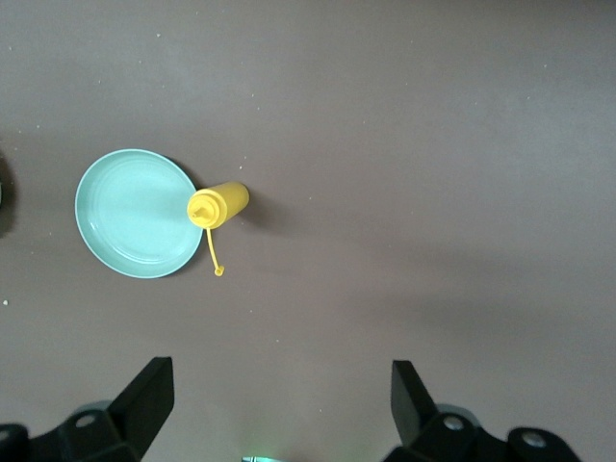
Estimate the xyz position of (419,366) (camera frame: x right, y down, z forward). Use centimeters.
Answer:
(18.2, 22.4, 62.0)

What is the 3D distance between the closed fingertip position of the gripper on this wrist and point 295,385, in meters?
0.520

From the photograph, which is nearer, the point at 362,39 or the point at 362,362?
the point at 362,39

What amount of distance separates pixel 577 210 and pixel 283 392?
1.810 feet

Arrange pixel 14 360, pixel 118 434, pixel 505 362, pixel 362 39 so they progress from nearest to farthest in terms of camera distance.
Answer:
pixel 118 434 < pixel 362 39 < pixel 505 362 < pixel 14 360

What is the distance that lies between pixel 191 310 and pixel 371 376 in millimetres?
323

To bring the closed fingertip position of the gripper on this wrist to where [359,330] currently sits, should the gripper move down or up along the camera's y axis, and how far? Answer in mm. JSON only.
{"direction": "down", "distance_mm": 101}

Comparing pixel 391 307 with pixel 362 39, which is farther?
pixel 391 307

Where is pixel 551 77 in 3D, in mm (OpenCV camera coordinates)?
(337, -217, 515)

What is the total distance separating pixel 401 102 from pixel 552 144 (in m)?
0.228

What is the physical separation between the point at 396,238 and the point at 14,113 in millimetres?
614

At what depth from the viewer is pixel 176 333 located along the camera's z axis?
632 millimetres

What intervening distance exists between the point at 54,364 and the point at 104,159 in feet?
1.282

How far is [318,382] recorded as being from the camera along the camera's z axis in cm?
63.8

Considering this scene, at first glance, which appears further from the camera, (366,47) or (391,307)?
(391,307)

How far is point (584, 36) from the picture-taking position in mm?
502

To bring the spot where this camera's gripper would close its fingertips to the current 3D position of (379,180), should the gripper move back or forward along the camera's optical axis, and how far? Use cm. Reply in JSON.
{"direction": "forward", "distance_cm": 39.3}

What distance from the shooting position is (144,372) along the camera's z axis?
13.4 cm

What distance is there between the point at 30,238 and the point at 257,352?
420 millimetres

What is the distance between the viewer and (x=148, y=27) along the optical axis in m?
0.527

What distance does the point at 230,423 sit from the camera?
668mm

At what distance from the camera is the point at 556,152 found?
53.5cm

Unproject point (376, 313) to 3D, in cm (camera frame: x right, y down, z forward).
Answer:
(10.7, 13.1, 60.3)

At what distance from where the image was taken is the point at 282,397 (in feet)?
2.128

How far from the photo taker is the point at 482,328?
599 millimetres

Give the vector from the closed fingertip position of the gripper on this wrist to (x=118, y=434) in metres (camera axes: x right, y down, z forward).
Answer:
(-0.045, -0.001, -0.056)

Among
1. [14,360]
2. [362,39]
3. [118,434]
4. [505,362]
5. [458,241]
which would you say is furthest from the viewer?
[14,360]
